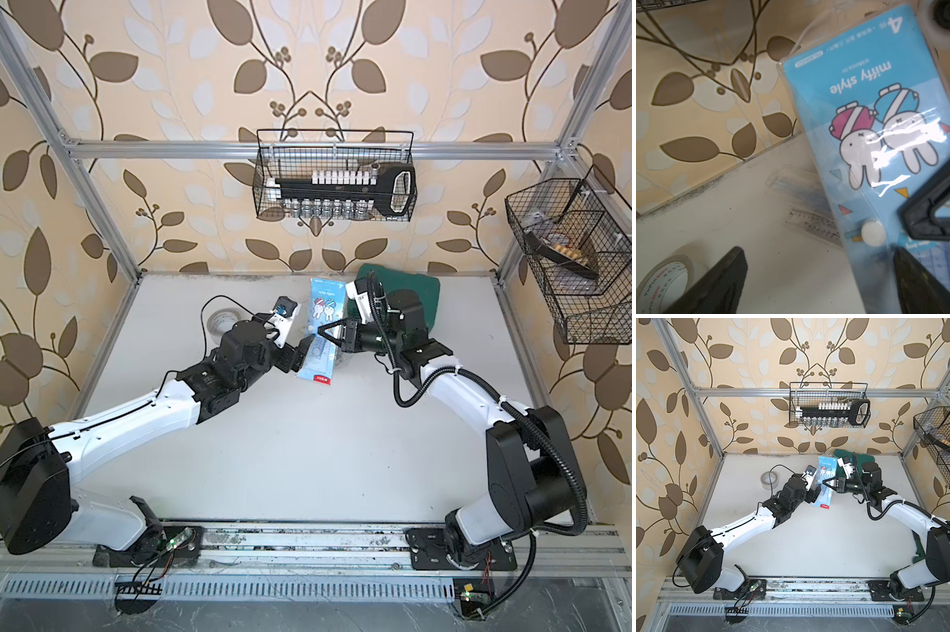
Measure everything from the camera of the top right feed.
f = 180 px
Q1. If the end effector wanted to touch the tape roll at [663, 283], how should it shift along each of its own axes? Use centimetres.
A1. 27.0 centimetres left / 23.2 centimetres down / 11.6 centimetres forward

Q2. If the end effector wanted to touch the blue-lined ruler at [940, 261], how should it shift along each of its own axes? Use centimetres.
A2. 6.7 centimetres right / 0.3 centimetres down / 0.1 centimetres back

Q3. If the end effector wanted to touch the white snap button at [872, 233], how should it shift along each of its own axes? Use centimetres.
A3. 2.9 centimetres right / 1.0 centimetres up / 0.6 centimetres forward

